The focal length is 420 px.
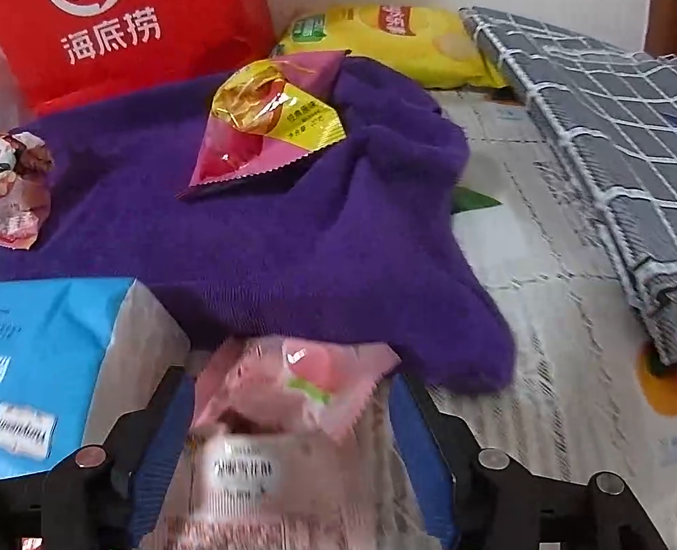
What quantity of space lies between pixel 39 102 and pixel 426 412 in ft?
1.308

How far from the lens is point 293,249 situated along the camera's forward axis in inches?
7.22

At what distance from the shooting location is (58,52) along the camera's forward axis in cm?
25.2

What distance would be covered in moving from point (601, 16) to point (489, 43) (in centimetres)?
25.0

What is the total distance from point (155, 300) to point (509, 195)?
18.6cm

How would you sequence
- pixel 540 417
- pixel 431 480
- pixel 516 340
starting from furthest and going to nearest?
1. pixel 516 340
2. pixel 540 417
3. pixel 431 480

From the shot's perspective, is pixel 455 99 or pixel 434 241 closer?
pixel 434 241

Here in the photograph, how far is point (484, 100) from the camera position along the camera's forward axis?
286mm

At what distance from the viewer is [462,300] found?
0.154 m

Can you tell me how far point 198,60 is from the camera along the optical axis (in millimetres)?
271

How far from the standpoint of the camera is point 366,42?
0.940ft

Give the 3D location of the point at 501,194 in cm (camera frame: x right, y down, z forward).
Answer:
(9.1, -4.4, 21.7)

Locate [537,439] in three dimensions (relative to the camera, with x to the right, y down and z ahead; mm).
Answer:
(76, 61, 137)

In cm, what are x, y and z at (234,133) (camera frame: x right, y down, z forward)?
(-5.4, -7.5, 20.8)

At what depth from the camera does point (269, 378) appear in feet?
0.425

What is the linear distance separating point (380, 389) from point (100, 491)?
0.373 feet

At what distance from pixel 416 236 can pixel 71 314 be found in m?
0.134

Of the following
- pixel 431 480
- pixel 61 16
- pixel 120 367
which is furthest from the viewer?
pixel 61 16

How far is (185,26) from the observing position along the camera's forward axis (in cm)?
24.9

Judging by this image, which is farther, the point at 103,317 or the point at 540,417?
the point at 540,417

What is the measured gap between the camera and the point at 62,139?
0.286 m

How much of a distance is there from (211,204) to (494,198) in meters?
0.158
